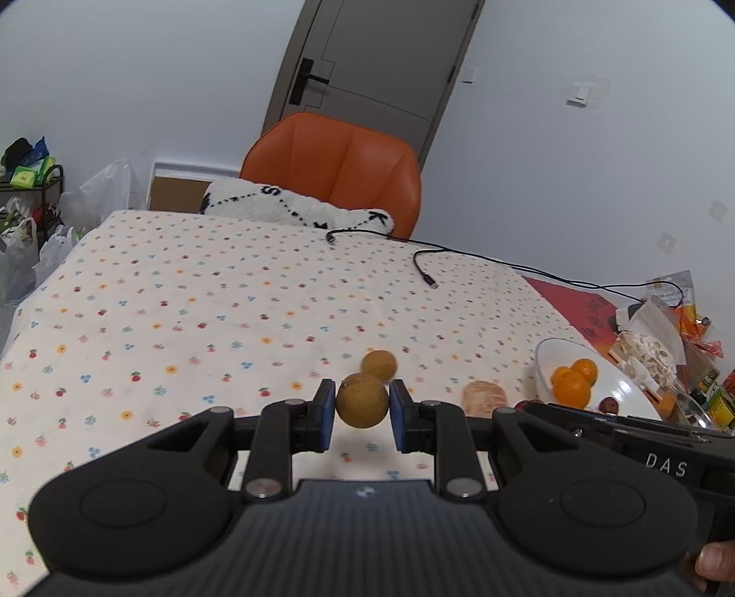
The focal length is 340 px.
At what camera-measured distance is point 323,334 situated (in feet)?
0.955

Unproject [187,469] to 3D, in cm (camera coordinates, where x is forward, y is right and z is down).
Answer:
(6.0, -3.8, 3.5)

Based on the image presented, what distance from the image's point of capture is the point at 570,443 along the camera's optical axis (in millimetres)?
72

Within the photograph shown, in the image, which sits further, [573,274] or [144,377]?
[573,274]

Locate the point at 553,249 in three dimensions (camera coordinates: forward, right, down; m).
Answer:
(1.050, 0.653, -0.202)

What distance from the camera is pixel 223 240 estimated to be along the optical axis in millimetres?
378

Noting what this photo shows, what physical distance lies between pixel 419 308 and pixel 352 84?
58.05 inches

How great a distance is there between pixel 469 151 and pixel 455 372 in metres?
1.444

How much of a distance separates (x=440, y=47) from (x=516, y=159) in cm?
81.7

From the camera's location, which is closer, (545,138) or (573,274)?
(573,274)

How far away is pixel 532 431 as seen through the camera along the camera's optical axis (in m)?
0.086

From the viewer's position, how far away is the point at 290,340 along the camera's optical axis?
0.890ft

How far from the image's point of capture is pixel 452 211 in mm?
1547

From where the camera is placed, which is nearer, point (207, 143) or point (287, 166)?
point (287, 166)

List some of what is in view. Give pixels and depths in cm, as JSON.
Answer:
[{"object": "table", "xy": [193, 294], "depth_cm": 27.5}]

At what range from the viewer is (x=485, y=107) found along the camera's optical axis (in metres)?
1.329

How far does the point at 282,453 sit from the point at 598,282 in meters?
1.112

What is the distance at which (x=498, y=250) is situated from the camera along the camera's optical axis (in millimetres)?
1290
